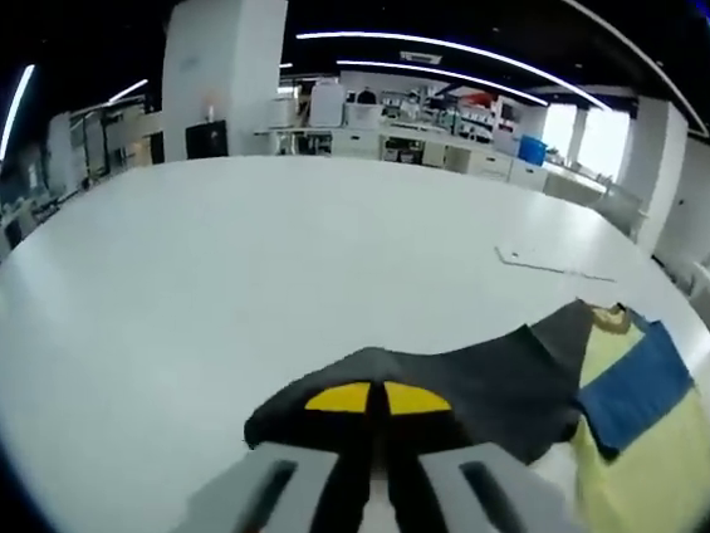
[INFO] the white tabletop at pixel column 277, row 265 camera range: 13.1in.
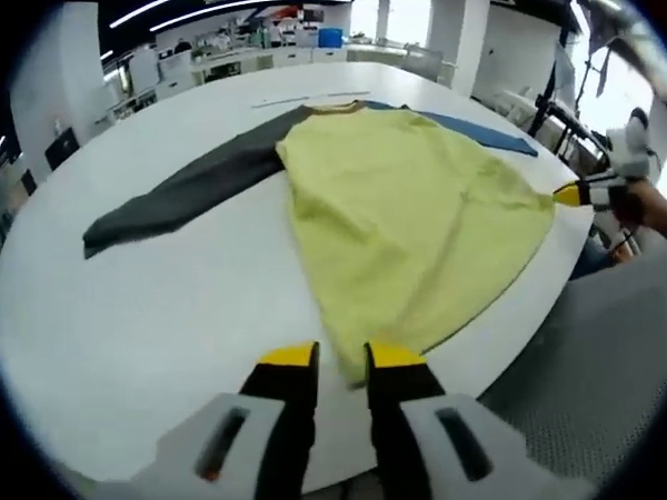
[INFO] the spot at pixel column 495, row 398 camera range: 4.6in.
